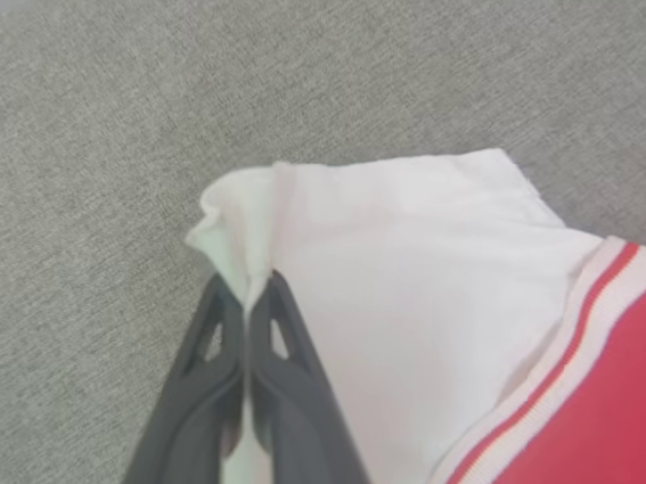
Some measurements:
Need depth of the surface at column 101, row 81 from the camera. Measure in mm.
around 197 millimeters
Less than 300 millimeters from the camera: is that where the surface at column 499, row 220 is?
yep
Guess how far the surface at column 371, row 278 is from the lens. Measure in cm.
around 17.8 centimeters
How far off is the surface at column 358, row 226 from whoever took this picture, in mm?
around 181 millimeters
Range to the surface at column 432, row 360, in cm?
around 17.8 centimeters
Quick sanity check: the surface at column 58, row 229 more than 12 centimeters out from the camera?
yep
